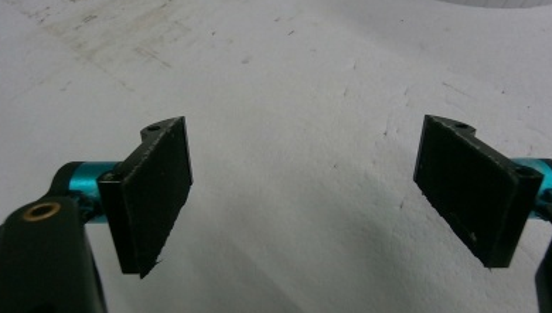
| farther from camera (pixel (14,170) vs pixel (14,58)) | Pixel (14,58) |
| direct distance pixel (354,54)–pixel (310,198) | 8 centimetres |
| distance from camera to pixel (77,57) | 17 centimetres |
| pixel (374,88) camera range | 14 centimetres |
| distance camera to pixel (326,203) | 11 centimetres |
| pixel (374,88) → pixel (326,203) length | 6 centimetres |
| distance from camera to pixel (354,54) | 16 centimetres |
| pixel (310,198) depth | 12 centimetres |
